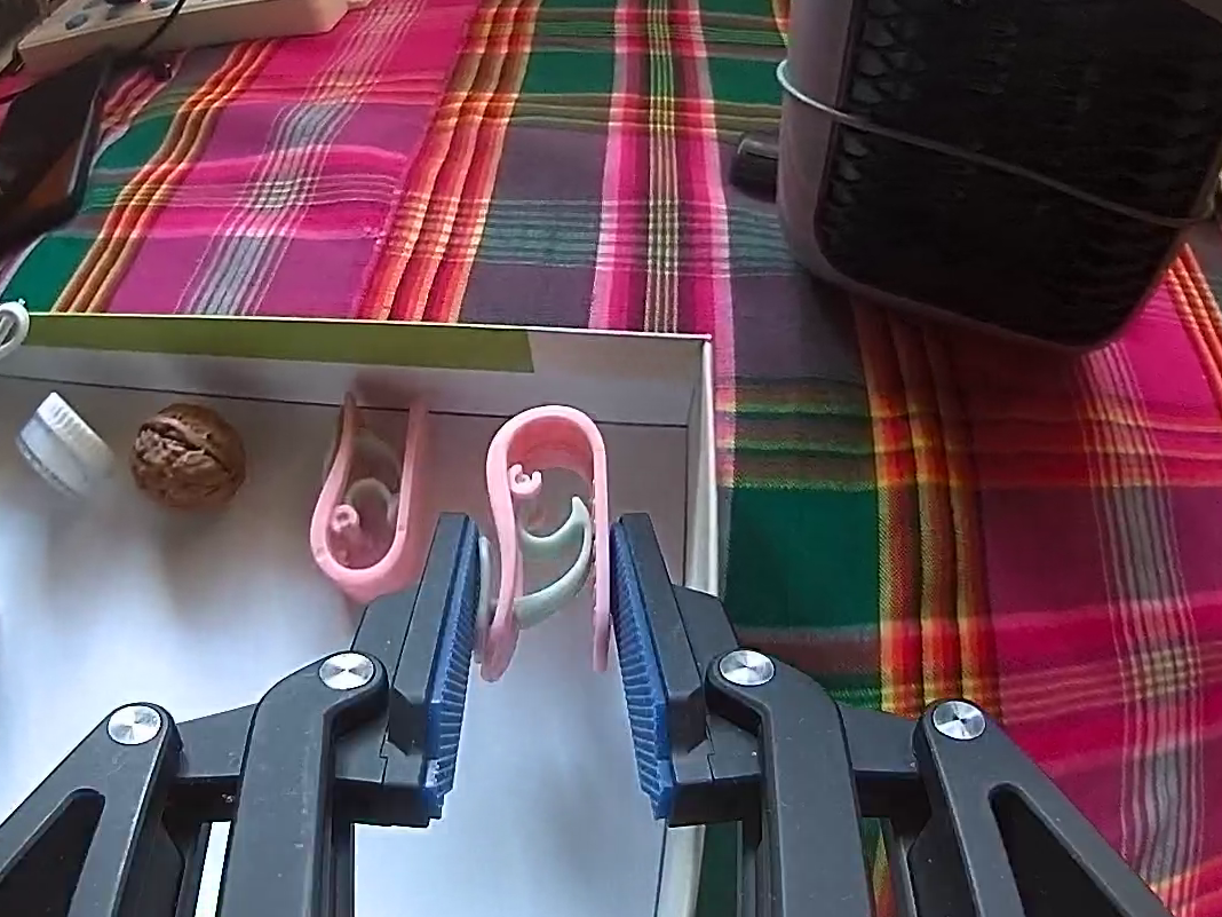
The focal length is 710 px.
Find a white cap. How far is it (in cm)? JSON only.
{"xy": [61, 450], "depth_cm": 15.3}
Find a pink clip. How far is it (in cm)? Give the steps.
Location: (366, 518)
Edge pixels: (319, 498), (422, 500)
Span in the image = √((422 − 319)² + (500 − 498)²) = 103 px
True span ≈ 2.3 cm
Depth = focal length × true span / span in the image = 710 × 2.3 / 103 = 15.9 cm
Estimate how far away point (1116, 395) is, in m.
0.159
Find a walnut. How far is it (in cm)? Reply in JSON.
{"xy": [188, 460], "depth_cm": 14.9}
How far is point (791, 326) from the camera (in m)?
0.185
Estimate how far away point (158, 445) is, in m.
0.150
